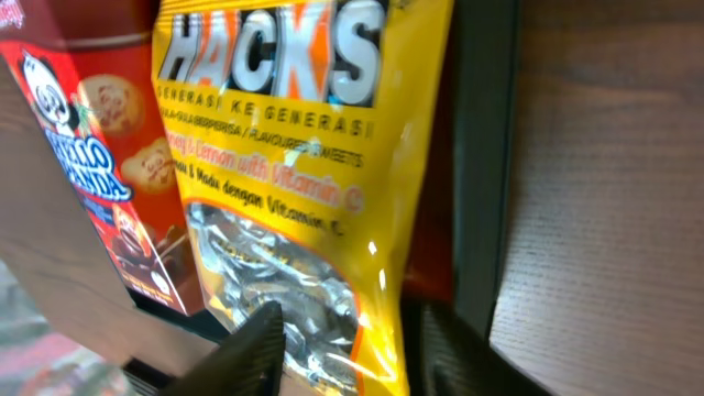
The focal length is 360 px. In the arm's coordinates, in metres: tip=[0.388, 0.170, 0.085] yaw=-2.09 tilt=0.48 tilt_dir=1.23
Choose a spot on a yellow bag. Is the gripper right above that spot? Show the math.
Yellow bag: pixel (297, 80)
Spot straight below the gripper: (348, 327)
Error right in the picture ≈ -0.020 m
Error up in the picture ≈ 0.060 m
Picture right, in the arm's axes = (cos(yaw), sin(yaw)) = (cos(-2.09), sin(-2.09)) = (-0.496, -0.868)
Picture up, in the arm's axes = (-sin(yaw), cos(yaw)) = (0.868, -0.496)
Move = error right · picture right + error up · picture up = -0.020 · (-0.496, -0.868) + 0.060 · (0.868, -0.496) = (0.062, -0.012) m
New position = tip + move = (0.388, 0.170) + (0.062, -0.012) = (0.450, 0.158) m
Length of the move = √(0.062² + (-0.012)²) = 0.063 m
Lined up (within 0.02 m)? 0.063 ≥ 0.02, so no
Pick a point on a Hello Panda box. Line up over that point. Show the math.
Hello Panda box: pixel (74, 42)
Spot straight below the gripper: (348, 327)
Error right in the picture ≈ -0.105 m
Error up in the picture ≈ 0.064 m
Picture right, in the arm's axes = (cos(yaw), sin(yaw)) = (cos(-2.09), sin(-2.09)) = (-0.496, -0.868)
Picture up, in the arm's axes = (-sin(yaw), cos(yaw)) = (0.868, -0.496)
Move = error right · picture right + error up · picture up = -0.105 · (-0.496, -0.868) + 0.064 · (0.868, -0.496) = (0.108, 0.059) m
New position = tip + move = (0.388, 0.170) + (0.108, 0.059) = (0.496, 0.229) m
Length of the move = √(0.108² + 0.059²) = 0.123 m
Lined up before the move (within 0.02 m)? 0.123 ≥ 0.02, so no
